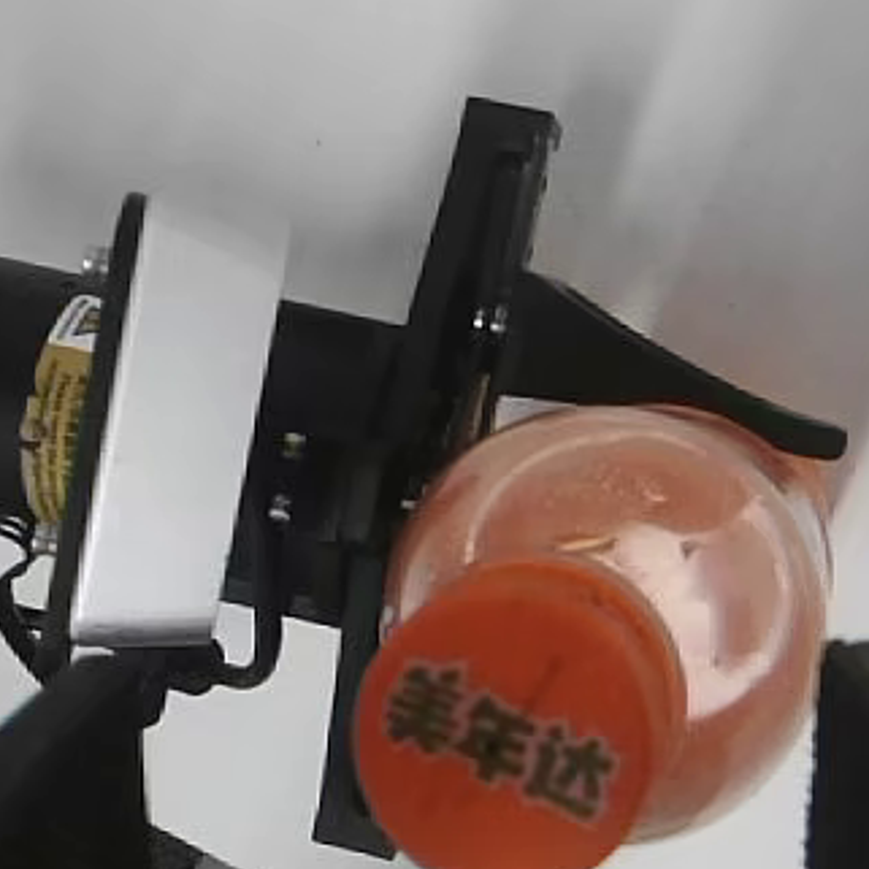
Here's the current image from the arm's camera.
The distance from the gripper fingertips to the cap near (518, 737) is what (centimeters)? 0.4 centimeters
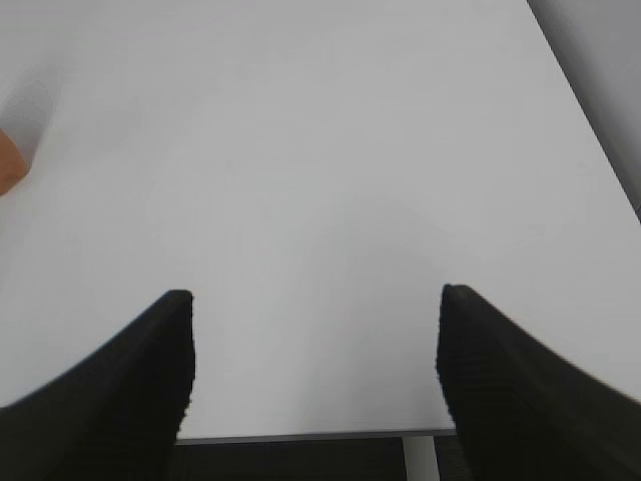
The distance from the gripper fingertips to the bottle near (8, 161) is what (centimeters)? 41.8 centimeters
